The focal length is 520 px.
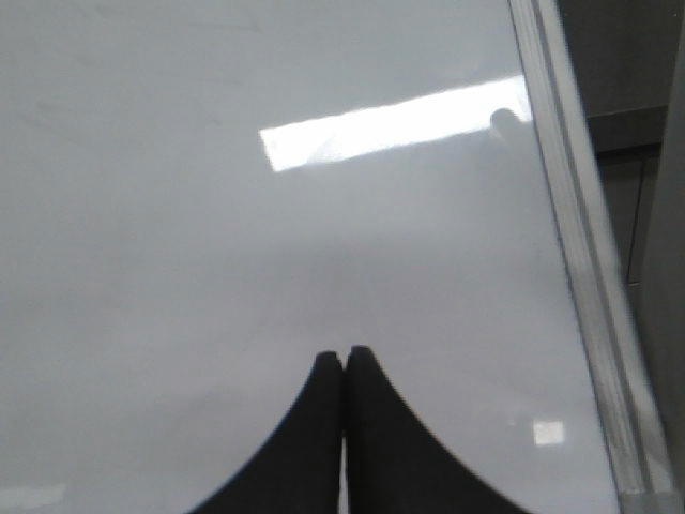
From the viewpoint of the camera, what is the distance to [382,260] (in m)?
0.227

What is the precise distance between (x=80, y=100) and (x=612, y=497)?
289 millimetres

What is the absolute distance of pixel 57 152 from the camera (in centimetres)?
25.6

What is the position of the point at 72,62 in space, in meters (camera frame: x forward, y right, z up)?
(0.266, -0.138, 0.092)

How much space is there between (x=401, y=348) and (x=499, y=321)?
41 millimetres

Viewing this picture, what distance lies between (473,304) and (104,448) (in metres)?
0.166

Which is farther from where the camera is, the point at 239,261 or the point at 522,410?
the point at 239,261

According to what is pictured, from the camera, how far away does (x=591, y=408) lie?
7.91 inches

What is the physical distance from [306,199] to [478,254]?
0.261ft

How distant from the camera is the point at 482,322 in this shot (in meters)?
0.215

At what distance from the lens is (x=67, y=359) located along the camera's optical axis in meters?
0.232

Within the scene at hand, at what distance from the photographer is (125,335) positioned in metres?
0.233

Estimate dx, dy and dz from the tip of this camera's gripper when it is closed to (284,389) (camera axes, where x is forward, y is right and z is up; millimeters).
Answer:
(102, -27, -28)

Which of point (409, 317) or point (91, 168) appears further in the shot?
point (91, 168)

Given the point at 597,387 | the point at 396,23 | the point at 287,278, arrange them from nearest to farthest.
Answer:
the point at 597,387 → the point at 287,278 → the point at 396,23

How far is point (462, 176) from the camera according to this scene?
9.10 inches

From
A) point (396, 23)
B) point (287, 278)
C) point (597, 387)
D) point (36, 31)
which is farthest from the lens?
point (36, 31)

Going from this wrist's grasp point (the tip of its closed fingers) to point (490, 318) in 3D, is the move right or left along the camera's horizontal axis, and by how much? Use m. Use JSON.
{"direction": "right", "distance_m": 0.058}

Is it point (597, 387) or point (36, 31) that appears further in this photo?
point (36, 31)

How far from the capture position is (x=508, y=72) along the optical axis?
0.239 meters

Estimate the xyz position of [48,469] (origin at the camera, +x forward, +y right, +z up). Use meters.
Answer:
(0.222, -0.126, -0.094)

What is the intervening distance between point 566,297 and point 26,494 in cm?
23.9

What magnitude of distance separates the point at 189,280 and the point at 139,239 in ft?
0.103

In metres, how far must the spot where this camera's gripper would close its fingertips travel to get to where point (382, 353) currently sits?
0.102

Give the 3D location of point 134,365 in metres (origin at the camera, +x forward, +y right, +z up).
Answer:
(0.229, -0.092, -0.052)

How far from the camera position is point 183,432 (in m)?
0.220

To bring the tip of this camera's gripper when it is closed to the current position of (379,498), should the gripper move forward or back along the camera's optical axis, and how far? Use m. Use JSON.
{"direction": "back", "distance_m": 0.054}
